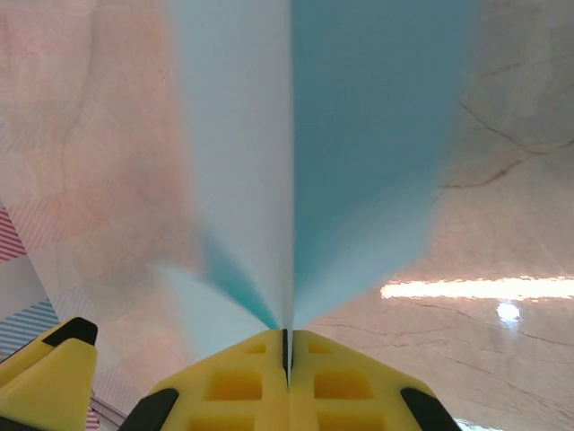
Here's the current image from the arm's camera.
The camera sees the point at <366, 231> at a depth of 152 mm.
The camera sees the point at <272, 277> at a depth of 201 mm.
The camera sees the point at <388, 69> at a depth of 124 mm.
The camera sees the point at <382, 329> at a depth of 164 mm.
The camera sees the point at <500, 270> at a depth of 123 mm.
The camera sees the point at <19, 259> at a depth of 587 mm.
